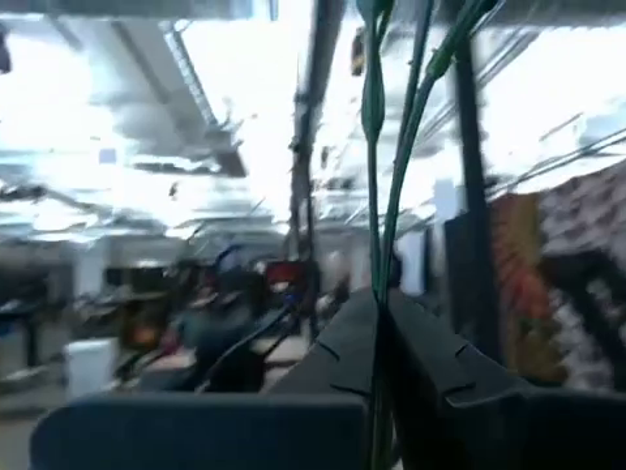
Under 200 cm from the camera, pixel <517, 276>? No
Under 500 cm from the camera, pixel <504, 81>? Yes
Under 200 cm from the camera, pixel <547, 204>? No
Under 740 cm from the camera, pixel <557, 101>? Yes
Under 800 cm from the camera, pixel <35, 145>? Yes
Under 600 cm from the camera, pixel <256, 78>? Yes
